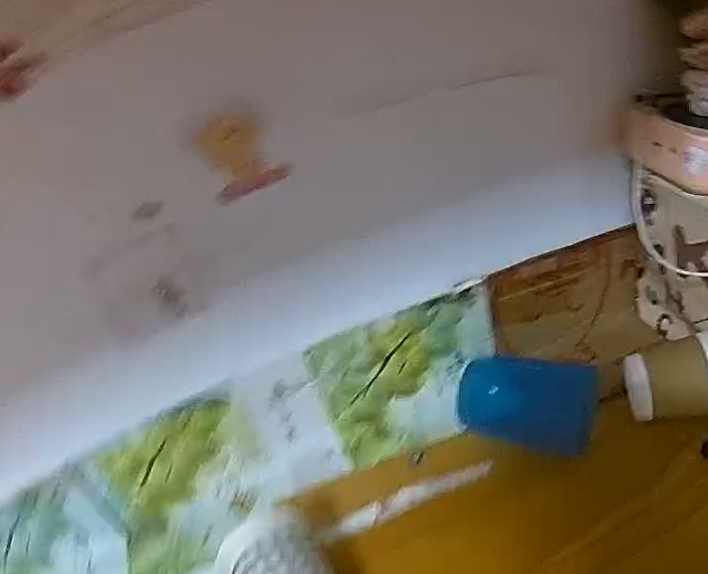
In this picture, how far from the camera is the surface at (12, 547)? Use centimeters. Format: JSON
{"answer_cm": 45}
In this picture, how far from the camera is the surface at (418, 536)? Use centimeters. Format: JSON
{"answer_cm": 42}
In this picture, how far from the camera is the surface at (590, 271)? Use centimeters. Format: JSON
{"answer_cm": 54}
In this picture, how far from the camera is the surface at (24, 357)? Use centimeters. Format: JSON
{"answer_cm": 40}
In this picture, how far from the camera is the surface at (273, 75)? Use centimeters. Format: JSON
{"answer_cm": 39}
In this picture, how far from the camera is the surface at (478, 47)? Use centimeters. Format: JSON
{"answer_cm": 43}
